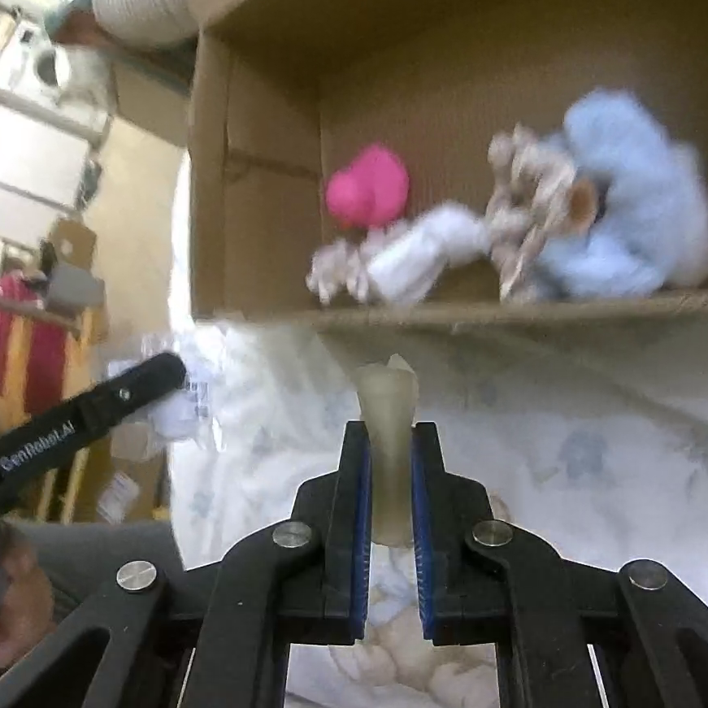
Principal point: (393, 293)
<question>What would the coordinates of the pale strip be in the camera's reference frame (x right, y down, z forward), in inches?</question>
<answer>(0.0, 1.2, 5.0)</answer>
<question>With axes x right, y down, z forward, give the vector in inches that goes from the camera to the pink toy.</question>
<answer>(-0.5, -2.7, 10.6)</answer>
